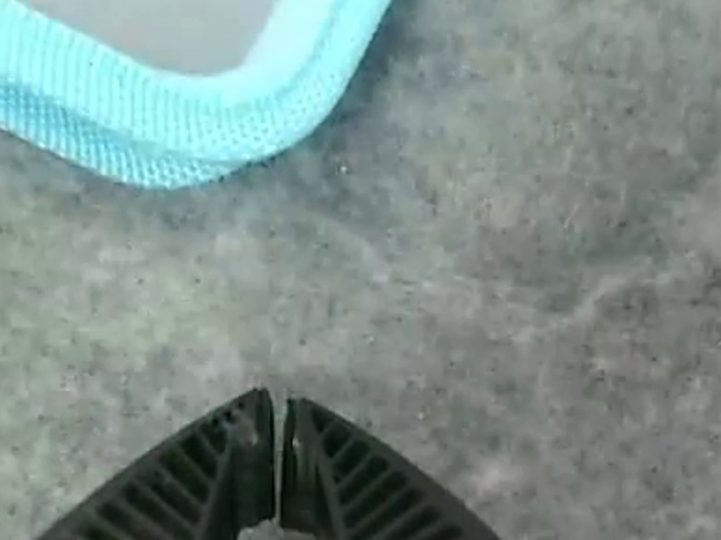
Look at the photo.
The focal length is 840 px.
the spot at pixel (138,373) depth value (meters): 0.130
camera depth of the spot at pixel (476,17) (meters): 0.146
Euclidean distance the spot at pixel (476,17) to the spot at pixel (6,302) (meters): 0.090
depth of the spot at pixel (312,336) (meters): 0.135
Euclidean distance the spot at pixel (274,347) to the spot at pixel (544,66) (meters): 0.067
